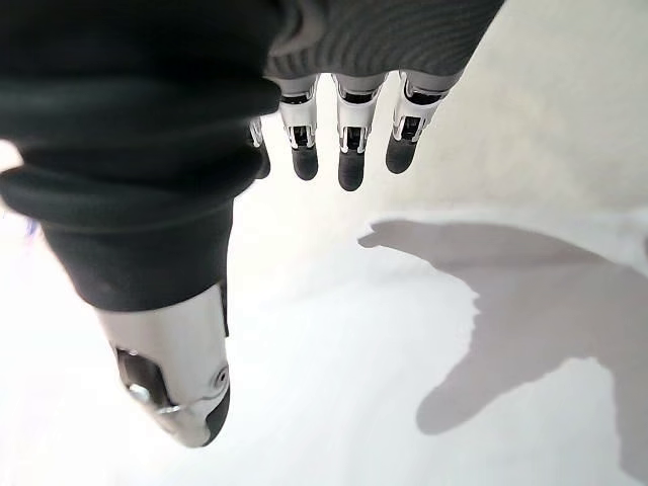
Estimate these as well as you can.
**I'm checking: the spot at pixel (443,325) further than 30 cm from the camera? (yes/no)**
no

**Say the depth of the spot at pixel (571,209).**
~22.5 cm

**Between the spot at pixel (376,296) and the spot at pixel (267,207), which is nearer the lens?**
the spot at pixel (376,296)

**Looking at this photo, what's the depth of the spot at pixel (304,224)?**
~27.7 cm

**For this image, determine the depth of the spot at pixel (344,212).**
~26.9 cm

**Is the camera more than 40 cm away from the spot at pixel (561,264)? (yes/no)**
no

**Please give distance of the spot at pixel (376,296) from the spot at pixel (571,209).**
~14.9 cm

